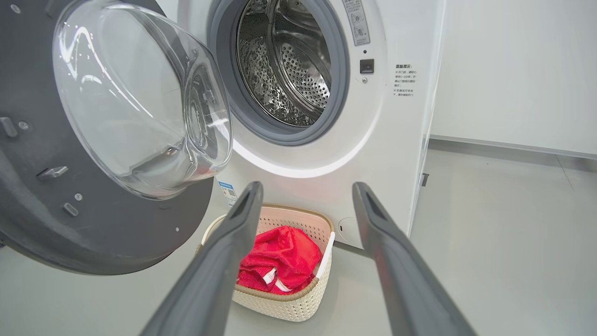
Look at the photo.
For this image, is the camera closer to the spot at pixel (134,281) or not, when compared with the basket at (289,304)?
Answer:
no
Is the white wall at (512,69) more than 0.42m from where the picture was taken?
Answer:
yes
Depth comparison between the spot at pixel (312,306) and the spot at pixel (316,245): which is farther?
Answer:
spot at pixel (316,245)
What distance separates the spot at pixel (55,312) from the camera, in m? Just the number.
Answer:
0.531
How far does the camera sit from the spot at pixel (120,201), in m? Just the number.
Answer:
0.254
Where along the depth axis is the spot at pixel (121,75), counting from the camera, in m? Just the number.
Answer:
0.236
